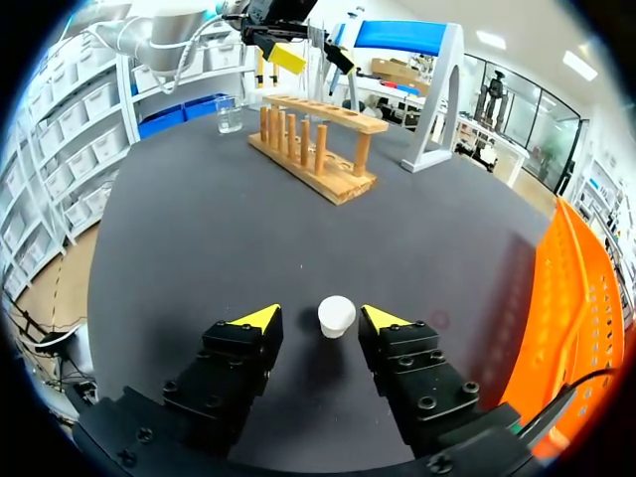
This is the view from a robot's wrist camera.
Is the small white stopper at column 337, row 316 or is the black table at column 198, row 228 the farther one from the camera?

The black table.

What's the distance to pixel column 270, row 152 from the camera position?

About 29.8 centimetres.

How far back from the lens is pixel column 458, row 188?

About 27.8 centimetres.

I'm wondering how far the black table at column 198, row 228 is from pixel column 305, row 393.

About 18.2 centimetres.

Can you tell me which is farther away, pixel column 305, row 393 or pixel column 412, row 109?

Pixel column 412, row 109.

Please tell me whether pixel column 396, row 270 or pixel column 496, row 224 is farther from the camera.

Pixel column 496, row 224.

